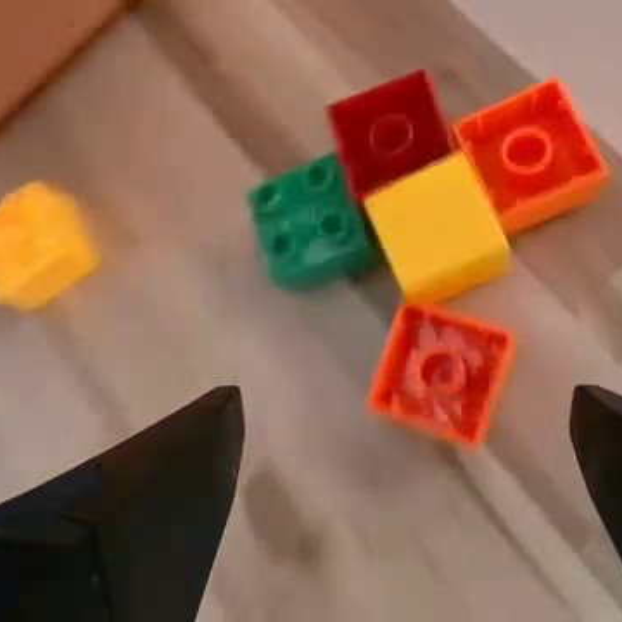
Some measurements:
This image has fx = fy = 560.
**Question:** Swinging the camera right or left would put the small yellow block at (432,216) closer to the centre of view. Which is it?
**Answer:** right

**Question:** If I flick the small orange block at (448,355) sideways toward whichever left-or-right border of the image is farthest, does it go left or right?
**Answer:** left

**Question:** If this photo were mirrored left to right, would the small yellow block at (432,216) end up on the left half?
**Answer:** yes

